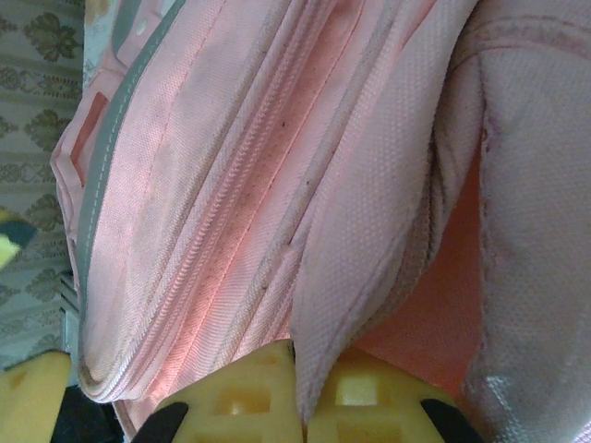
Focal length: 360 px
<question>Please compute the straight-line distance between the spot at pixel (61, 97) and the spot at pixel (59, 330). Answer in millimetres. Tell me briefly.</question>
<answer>Just about 442 millimeters.</answer>
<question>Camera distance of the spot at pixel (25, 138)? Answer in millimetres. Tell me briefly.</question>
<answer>About 558 millimeters.</answer>
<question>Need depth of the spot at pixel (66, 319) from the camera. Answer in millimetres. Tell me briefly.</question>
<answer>Roughly 681 millimeters.</answer>
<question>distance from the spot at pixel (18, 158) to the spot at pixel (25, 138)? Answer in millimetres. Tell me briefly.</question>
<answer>It comes to 32 millimeters.</answer>
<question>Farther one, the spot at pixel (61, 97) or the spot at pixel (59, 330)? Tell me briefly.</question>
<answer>The farther one is the spot at pixel (59, 330).</answer>
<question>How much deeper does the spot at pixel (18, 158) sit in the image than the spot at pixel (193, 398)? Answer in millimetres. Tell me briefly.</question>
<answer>That's about 497 millimeters.</answer>
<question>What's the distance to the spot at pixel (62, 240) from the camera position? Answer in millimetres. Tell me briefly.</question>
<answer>The depth is 652 millimeters.</answer>
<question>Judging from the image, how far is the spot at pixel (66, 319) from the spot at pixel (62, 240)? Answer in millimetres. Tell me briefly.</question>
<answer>Looks like 157 millimeters.</answer>
